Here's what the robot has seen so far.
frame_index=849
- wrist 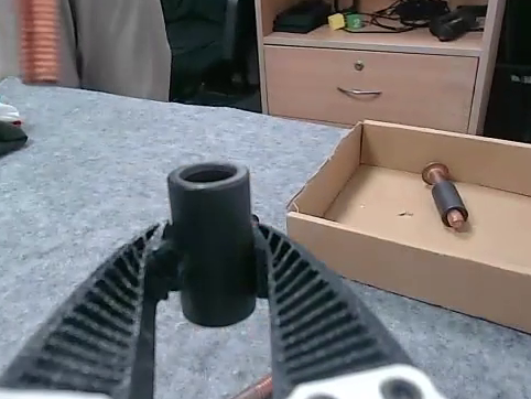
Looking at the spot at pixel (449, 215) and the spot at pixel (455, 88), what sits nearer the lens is the spot at pixel (449, 215).
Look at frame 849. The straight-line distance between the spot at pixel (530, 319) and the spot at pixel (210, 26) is 177.9 cm.
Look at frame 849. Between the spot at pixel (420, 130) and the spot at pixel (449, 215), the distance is 8.3 cm.
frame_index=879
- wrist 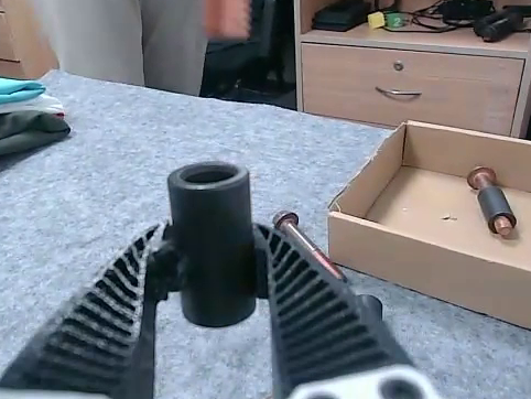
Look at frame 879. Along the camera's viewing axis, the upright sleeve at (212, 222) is 11.5 cm out.
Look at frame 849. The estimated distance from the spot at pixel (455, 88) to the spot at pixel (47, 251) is 94.5 cm.
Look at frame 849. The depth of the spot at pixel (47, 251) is 35.3 cm.
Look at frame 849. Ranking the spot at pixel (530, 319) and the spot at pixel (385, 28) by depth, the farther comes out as the spot at pixel (385, 28).
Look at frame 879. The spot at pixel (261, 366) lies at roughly 26.9 cm from the camera.
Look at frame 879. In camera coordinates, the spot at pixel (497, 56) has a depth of 100.4 cm.
